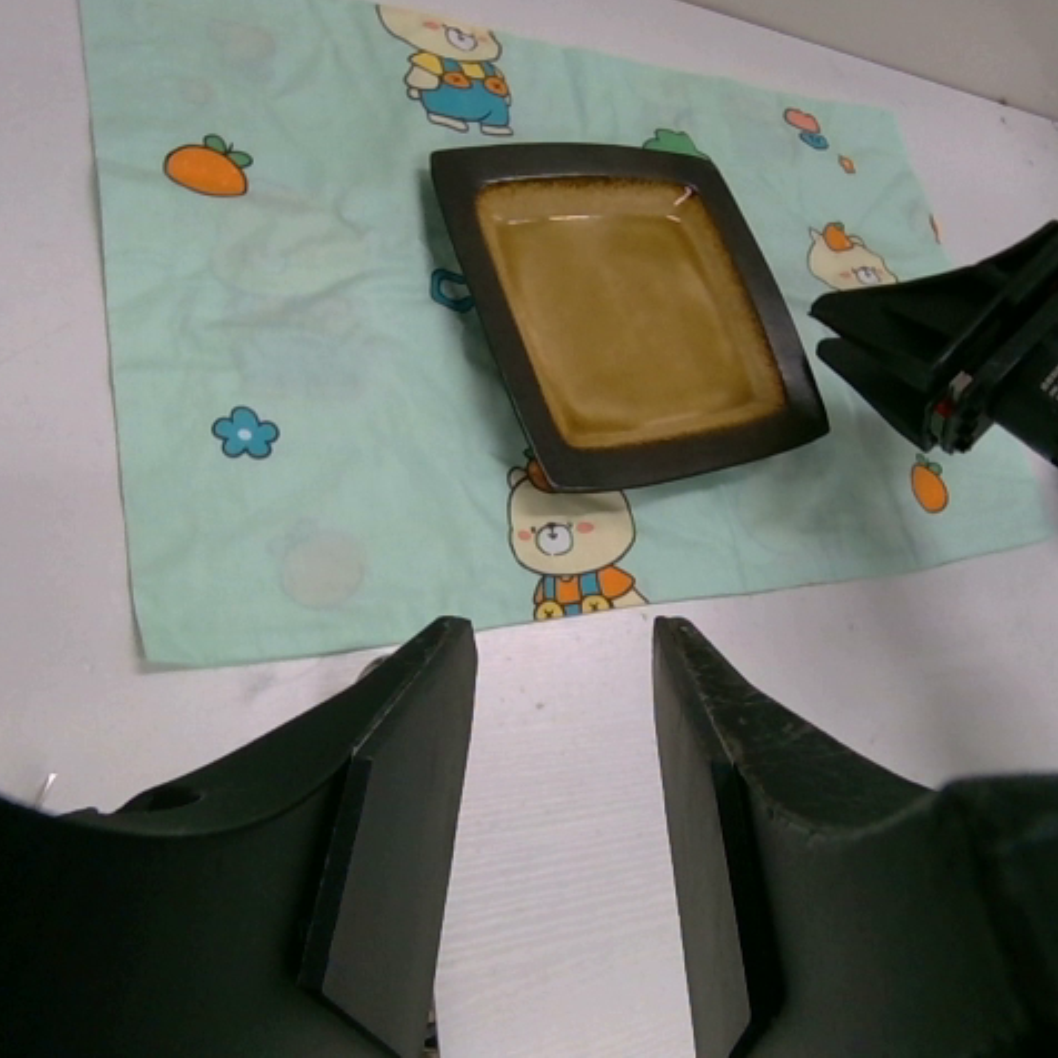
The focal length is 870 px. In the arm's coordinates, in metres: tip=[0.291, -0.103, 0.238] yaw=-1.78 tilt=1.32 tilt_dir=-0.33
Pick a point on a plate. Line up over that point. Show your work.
Plate: pixel (627, 303)
Spot straight below the gripper: (330, 790)
Offset right in the picture ≈ 0.129 m
Offset up in the picture ≈ 0.267 m
Picture right, in the arm's axes = (cos(yaw), sin(yaw)) = (cos(-1.78), sin(-1.78)) = (-0.208, -0.978)
Picture up, in the arm's axes = (-sin(yaw), cos(yaw)) = (0.978, -0.208)
Move = offset right × picture right + offset up × picture up = 0.129 × (-0.208, -0.978) + 0.267 × (0.978, -0.208) = (0.234, -0.182) m
Target = tip + move = (0.291, -0.103) + (0.234, -0.182) = (0.525, -0.285) m
Length of the move = √(0.234² + (-0.182)²) = 0.296 m
Already lined up (within 0.02 m)? 0.296 ≥ 0.02, so no
